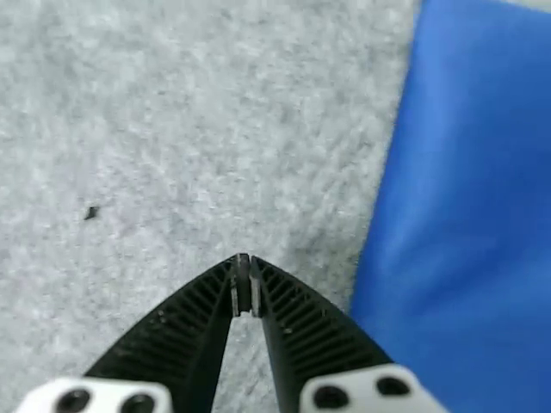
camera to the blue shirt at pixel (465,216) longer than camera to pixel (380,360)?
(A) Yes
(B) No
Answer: (A)
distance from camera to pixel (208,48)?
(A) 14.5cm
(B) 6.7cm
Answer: (A)
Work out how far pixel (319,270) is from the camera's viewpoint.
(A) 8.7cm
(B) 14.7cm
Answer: (B)
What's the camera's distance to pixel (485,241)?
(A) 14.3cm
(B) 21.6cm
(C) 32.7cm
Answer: (A)
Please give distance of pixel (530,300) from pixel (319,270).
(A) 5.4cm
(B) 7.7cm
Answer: (B)
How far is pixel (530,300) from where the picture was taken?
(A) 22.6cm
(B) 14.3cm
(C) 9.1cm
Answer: (B)
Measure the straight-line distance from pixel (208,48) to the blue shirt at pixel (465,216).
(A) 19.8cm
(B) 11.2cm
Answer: (B)
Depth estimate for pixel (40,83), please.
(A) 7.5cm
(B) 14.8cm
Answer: (B)
